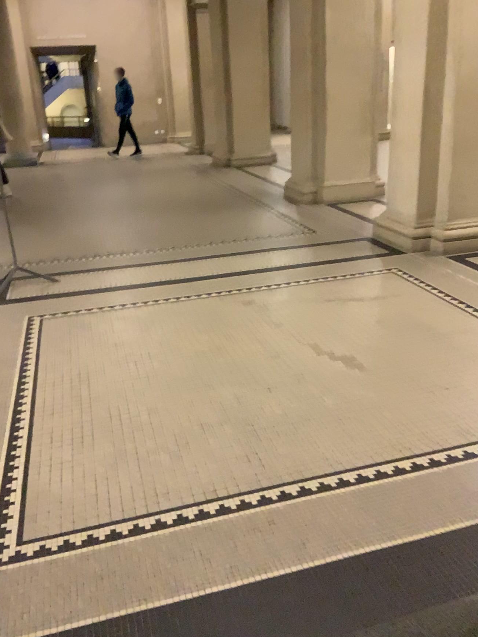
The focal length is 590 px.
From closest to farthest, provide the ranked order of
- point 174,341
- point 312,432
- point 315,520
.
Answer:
1. point 315,520
2. point 312,432
3. point 174,341

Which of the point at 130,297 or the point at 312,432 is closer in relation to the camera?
the point at 312,432

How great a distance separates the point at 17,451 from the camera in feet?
8.45

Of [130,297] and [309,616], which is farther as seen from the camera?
[130,297]

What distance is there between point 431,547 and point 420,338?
5.61 ft

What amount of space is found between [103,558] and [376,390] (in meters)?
1.55

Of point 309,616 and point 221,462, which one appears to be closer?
point 309,616

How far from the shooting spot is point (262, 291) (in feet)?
14.4

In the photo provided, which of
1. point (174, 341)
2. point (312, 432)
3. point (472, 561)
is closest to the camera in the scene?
point (472, 561)

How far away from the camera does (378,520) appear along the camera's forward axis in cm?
209

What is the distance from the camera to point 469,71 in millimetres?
4675

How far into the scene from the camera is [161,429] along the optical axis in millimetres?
2682

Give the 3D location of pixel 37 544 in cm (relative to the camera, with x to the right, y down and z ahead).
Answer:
(-69, 77, 204)

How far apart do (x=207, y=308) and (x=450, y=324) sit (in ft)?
5.24

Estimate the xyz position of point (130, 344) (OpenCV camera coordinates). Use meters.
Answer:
(-0.66, 0.15, 3.58)

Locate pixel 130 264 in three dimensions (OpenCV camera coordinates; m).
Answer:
(-0.92, -0.46, 4.99)

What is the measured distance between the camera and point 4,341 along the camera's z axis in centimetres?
371

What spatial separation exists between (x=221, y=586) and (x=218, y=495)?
0.43 m

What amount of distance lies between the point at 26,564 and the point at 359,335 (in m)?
2.25

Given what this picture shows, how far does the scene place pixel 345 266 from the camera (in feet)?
15.9

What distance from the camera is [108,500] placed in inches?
88.3

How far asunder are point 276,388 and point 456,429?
873 millimetres

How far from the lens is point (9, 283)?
470 centimetres
